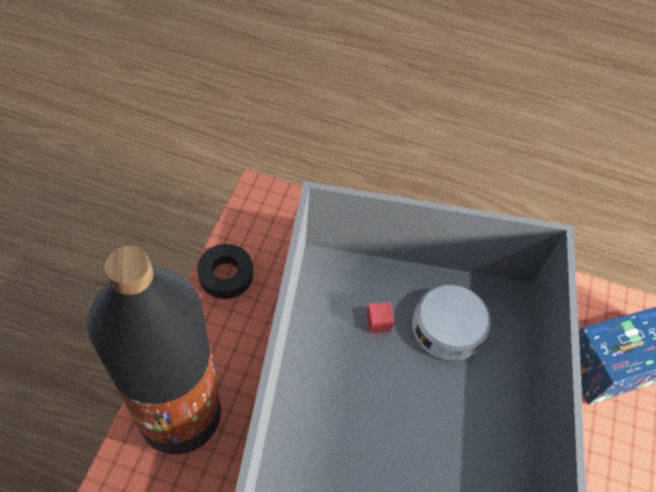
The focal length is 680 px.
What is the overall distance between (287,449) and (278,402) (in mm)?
52

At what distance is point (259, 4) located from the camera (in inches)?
88.24

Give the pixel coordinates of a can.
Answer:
(451, 322)

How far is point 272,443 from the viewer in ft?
2.342

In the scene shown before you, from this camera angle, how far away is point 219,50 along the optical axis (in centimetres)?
211.3

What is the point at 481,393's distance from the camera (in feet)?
2.492

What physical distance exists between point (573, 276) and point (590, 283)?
0.515ft

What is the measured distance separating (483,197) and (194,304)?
1.460 metres

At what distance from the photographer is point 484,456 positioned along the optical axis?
2.368ft

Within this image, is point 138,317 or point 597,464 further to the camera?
point 597,464

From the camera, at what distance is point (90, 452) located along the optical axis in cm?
143.9

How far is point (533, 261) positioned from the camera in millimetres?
803

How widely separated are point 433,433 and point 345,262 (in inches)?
8.99

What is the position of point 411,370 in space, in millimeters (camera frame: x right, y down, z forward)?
(94, 141, 768)

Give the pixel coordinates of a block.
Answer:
(380,318)

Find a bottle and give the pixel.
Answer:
(156, 352)

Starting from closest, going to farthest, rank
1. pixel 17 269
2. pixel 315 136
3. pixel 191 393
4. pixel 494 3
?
pixel 191 393, pixel 17 269, pixel 315 136, pixel 494 3

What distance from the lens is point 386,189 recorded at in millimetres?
1868

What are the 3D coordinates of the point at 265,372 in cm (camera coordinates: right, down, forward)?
(-5.8, 11.7, 63.2)

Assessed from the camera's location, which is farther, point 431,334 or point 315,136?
point 315,136
